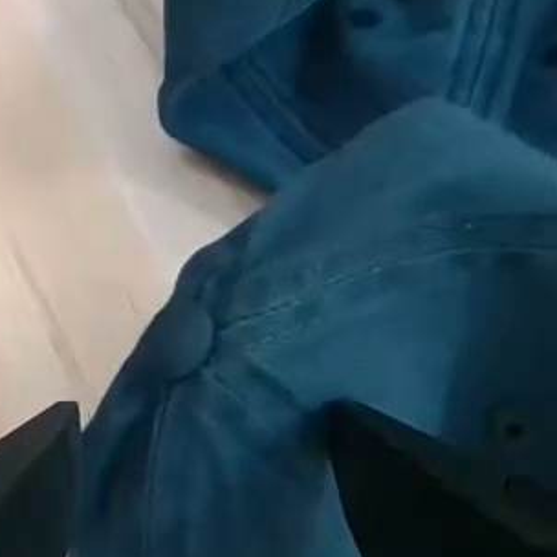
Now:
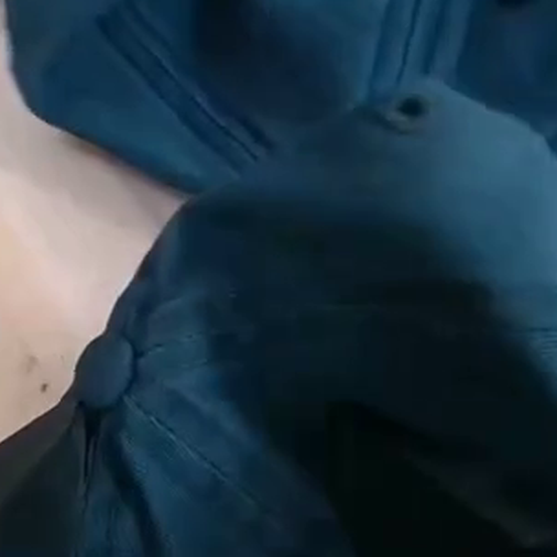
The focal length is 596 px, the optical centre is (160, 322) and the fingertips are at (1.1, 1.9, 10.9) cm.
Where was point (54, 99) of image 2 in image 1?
[182, 124]
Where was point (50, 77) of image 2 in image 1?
[181, 108]
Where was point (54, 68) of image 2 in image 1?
[184, 101]
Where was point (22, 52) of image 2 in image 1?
[166, 88]
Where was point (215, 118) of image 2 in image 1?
[312, 143]
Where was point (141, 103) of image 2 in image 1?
[251, 129]
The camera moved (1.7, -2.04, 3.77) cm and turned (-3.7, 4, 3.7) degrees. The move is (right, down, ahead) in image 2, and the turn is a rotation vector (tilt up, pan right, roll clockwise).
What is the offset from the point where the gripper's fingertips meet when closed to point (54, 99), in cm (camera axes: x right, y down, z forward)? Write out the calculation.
Same point in image 1: (182, 124)
Lens distortion: small
Corrected for the turn = (182, 124) rotated by (3.7, -4, -3.7) degrees = (126, 80)
Shift in x = 126 − 54 = 72 px
Pixels from centre = 126 − 160 = -34 px
Depth = (focal length × move right − pixels from centre × move ahead) / shift = (596 × 1.7 − (-34) × 3.77) / 72 = (1013.2 − (-128.18)) / 72 = 1141.38 / 72 = 15.9 cm
Right of the camera = (x − centre x) × depth / focal length = (54 − 160) × 15.9 / 596 = -2.8 cm
Down from the camera = (y − centre y) × depth / focal length = (99 − 322) × 15.9 / 596 = -5.9 cm
Offset = (right, down, depth) − fingertips = (-2.8, -5.9, 15.9) − (1.1, 1.9, 10.9) = (-3.9, -7.8, 5.0) cm
Between the fingers? no
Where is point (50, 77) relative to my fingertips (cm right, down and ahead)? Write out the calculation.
Same point in image 1: (181, 108)
Lens distortion: small
Corrected for the turn = (181, 108) rotated by (3.7, -4, -3.7) degrees = (124, 64)
Shift in x = 124 − 50 = 74 px
Pixels from centre = 124 − 160 = -36 px
Depth = (focal length × move right − pixels from centre × move ahead) / shift = (596 × 1.7 − (-36) × 3.77) / 74 = (1013.2 − (-135.72)) / 74 = 1148.92 / 74 = 15.5 cm
Right of the camera = (x − centre x) × depth / focal length = (50 − 160) × 15.5 / 596 = -2.9 cm
Down from the camera = (y − centre y) × depth / focal length = (77 − 322) × 15.5 / 596 = -6.4 cm
Offset = (right, down, depth) − fingertips = (-2.9, -6.4, 15.5) − (1.1, 1.9, 10.9) = (-4.0, -8.3, 4.6) cm
Between the fingers? no
